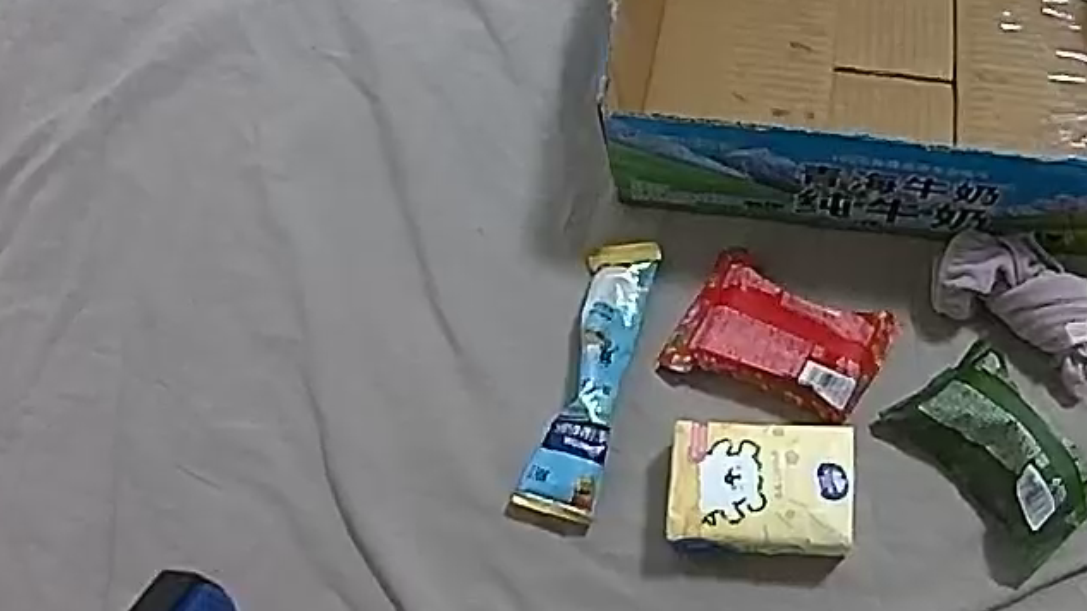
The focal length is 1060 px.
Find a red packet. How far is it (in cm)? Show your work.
Location: (777, 333)
Edges: (689, 306), (869, 383)
Size in the image = √((869 − 689)² + (383 − 306)²) = 196 px
Physical size ≈ 8.9 cm
Depth = focal length × physical size / size in the image = 1060 × 8.9 / 196 = 48.1 cm
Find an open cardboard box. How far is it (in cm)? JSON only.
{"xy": [905, 12], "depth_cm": 57.9}
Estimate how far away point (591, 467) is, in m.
0.449
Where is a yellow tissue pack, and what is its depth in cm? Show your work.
Location: (763, 488)
Edges: (666, 486), (853, 492)
Size in the image = √((853 − 666)² + (492 − 486)²) = 187 px
Physical size ≈ 7.9 cm
Depth = focal length × physical size / size in the image = 1060 × 7.9 / 187 = 44.8 cm
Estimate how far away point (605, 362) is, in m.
0.471
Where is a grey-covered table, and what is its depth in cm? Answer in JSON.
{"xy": [253, 235], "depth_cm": 51.1}
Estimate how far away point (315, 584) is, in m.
0.422
